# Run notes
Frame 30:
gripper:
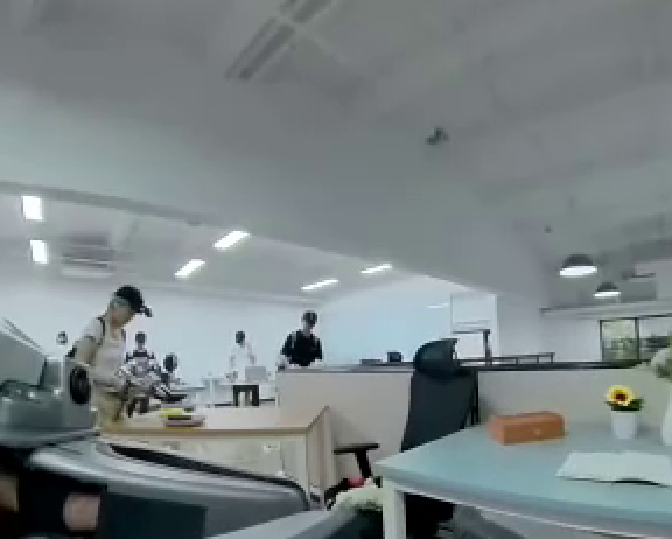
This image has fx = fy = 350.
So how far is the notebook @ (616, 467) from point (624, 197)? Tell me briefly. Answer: roughly 5.18 metres
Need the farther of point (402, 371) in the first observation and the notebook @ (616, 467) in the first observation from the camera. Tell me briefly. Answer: Farther: point (402, 371) in the first observation
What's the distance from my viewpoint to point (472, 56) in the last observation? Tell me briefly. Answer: 2.82 metres.
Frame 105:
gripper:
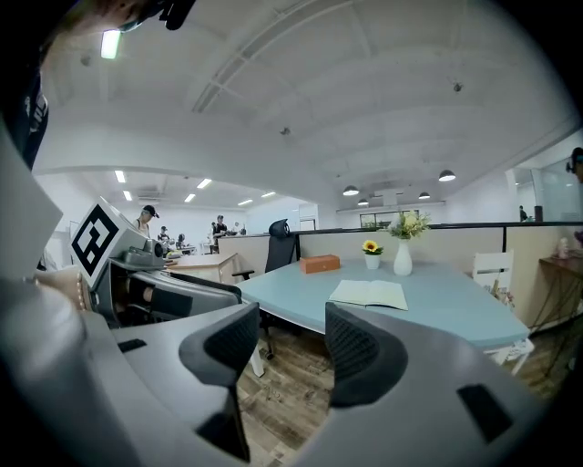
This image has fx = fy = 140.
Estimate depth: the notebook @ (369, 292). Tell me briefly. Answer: Around 0.49 metres.
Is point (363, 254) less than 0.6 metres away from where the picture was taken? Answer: Nope
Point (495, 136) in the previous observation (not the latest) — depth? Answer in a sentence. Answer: It's roughly 3.73 metres from the lens.
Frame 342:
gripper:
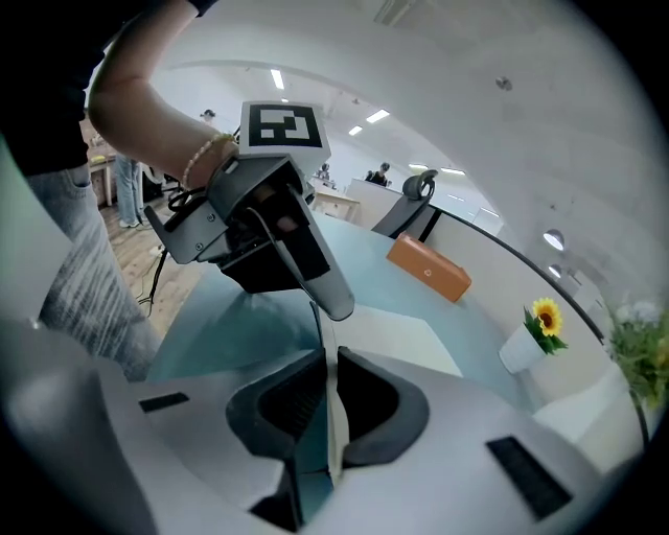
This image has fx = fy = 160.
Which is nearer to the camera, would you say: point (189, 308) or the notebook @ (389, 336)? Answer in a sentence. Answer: Point (189, 308) is in front.
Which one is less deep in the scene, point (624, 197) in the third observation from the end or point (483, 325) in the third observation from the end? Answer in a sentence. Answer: Point (624, 197) in the third observation from the end is nearer the lens.
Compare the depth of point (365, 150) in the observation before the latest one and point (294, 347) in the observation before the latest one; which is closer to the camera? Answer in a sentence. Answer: Point (294, 347) in the observation before the latest one is in front.
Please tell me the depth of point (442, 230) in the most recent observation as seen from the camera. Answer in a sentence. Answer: The depth is 0.71 metres.
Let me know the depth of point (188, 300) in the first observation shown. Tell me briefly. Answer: Looks like 5.97 metres.
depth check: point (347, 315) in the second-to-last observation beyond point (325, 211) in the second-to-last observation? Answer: Nope
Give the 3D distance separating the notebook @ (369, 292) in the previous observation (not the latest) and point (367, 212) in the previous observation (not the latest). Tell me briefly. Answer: Around 6.47 metres.
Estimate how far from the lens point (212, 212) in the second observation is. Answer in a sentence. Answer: The camera is 5.43 metres from point (212, 212) in the second observation.
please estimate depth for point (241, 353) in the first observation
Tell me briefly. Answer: Somewhere near 5.77 metres.
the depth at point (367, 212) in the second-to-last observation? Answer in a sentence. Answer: Point (367, 212) in the second-to-last observation sits about 5.91 metres away.
